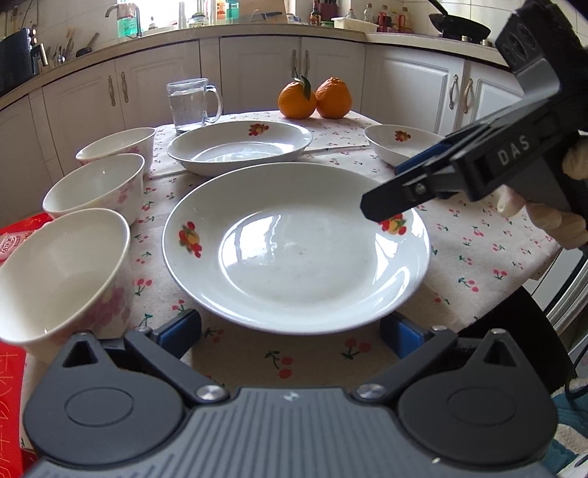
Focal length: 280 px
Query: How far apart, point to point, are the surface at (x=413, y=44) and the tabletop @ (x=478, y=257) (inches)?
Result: 43.5
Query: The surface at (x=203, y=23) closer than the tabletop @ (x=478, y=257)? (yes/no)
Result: no
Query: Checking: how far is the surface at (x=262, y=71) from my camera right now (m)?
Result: 1.066
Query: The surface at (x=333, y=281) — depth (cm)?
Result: 16.9
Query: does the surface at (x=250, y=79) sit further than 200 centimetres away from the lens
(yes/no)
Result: no
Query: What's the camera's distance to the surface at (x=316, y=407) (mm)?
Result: 55
